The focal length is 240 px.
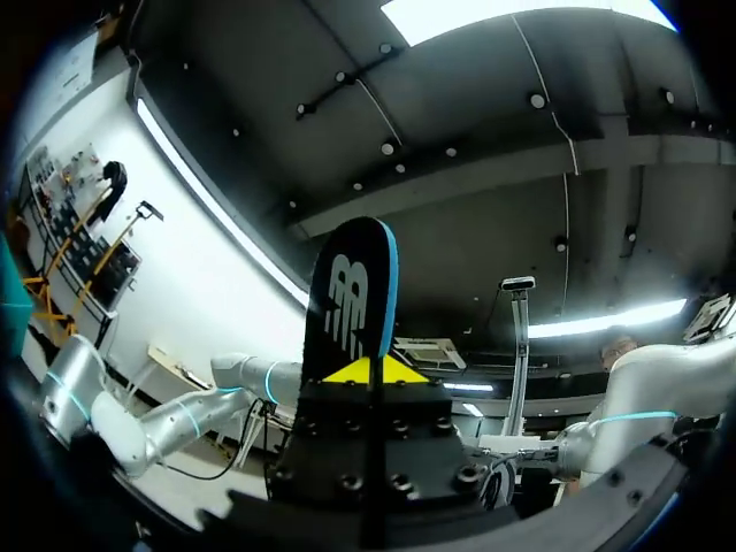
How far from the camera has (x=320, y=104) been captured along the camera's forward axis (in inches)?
74.38

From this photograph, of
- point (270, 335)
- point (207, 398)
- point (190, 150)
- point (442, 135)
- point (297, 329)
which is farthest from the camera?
point (297, 329)

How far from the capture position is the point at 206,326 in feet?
7.709

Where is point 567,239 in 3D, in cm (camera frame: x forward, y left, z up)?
(195.2, -206.2, 32.9)

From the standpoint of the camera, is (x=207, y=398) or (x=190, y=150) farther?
(x=190, y=150)

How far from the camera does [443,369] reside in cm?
421.0

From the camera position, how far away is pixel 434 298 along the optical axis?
3.519 meters

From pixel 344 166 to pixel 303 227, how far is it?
0.945m

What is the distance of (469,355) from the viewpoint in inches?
161.41

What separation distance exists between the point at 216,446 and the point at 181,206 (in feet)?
9.806

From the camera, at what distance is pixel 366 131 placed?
6.565 ft

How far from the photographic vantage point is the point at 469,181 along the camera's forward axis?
1.715 meters

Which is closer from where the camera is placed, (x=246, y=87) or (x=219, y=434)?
(x=246, y=87)

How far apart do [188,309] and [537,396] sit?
6.798 metres

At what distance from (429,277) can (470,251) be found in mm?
762

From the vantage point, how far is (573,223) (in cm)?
179.5

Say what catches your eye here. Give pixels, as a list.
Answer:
- insole (370, 246)

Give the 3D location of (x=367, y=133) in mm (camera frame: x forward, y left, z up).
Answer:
(2016, 55, 1280)
